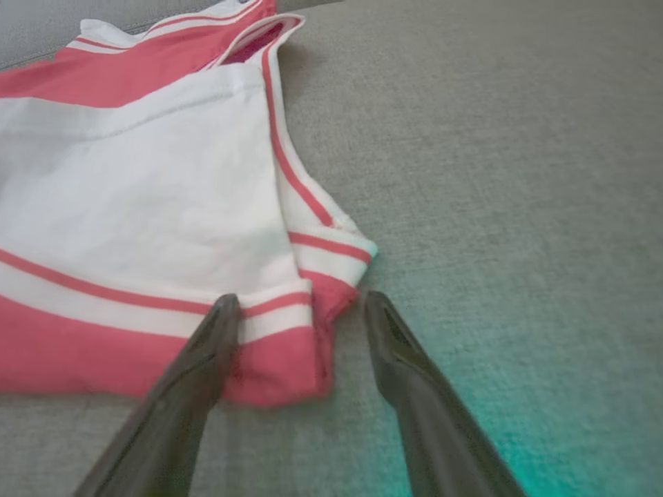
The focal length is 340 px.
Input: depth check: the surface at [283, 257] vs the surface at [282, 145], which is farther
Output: the surface at [282, 145]
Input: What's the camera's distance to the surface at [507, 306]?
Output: 100 mm
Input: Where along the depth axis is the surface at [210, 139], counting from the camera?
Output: 136 mm
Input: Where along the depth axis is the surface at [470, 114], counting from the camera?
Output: 149 mm
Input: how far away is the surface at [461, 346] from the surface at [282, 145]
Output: 96 mm
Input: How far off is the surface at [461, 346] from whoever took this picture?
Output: 94 mm
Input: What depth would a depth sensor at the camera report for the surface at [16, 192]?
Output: 126 mm
